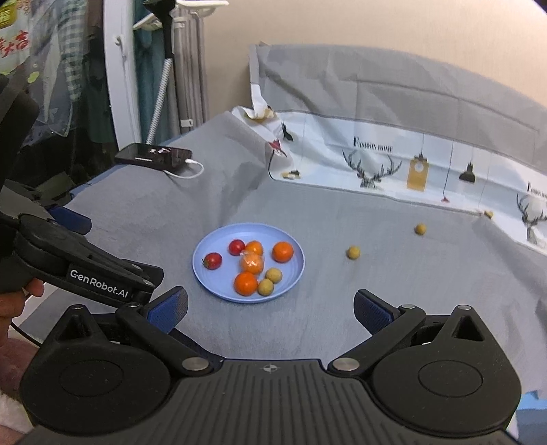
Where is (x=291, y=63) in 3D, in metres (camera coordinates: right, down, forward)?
(0.065, -0.559, 0.728)

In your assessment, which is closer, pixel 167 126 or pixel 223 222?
pixel 223 222

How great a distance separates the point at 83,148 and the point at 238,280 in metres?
1.586

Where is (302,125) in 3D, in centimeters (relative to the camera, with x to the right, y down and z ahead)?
(9.9, -33.7, 77.7)

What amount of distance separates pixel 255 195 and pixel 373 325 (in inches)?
23.43

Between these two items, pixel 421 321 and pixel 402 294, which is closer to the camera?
pixel 421 321

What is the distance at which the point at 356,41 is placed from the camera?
71.2 cm

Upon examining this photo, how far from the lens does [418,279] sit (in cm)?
44.6

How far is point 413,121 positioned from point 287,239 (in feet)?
1.779

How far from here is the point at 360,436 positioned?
3.4 cm

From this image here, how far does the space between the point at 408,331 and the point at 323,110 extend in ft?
2.606

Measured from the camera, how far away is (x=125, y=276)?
138 millimetres

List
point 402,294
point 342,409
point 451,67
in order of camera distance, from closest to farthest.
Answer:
point 342,409, point 402,294, point 451,67

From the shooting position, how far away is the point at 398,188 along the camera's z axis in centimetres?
72.8

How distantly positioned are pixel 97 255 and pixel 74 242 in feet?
0.057

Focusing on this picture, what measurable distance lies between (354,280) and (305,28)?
924 millimetres

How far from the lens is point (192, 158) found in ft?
1.690

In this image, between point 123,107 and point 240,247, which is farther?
point 123,107

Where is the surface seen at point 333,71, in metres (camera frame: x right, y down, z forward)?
(0.195, -0.502, 0.684)

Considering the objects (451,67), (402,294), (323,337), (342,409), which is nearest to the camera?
(342,409)

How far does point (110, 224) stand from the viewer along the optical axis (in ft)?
1.146

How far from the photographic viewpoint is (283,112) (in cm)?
78.2

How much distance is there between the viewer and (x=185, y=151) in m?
0.493
